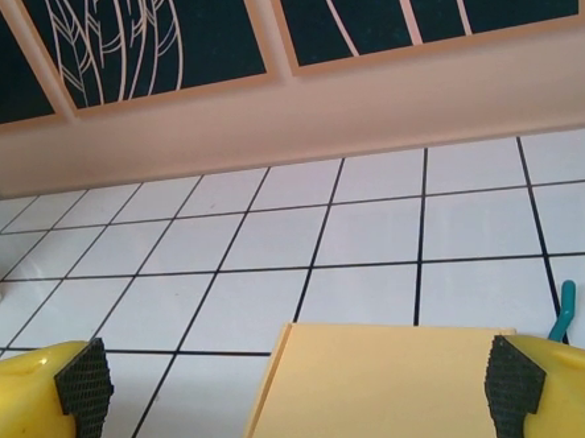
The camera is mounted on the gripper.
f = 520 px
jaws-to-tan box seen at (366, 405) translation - right: 4 cm, down: 18 cm, forward: 14 cm
